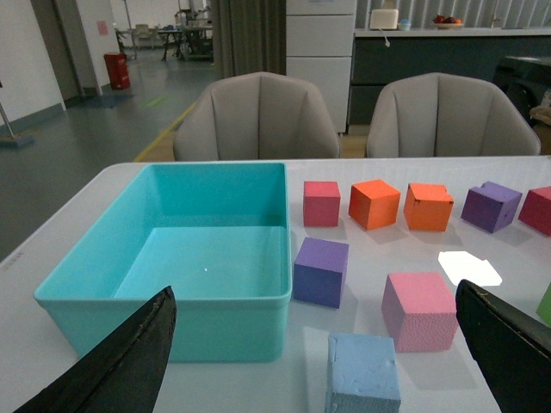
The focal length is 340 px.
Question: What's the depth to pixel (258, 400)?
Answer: ~13.2 inches

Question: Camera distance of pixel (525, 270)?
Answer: ~19.4 inches

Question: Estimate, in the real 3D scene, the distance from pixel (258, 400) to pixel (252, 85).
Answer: ~36.2 inches

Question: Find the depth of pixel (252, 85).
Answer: ~41.4 inches

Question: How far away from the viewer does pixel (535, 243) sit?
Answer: ~21.6 inches

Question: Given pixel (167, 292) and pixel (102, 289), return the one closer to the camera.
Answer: Pixel (167, 292)

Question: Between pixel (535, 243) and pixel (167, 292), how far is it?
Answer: ~25.2 inches

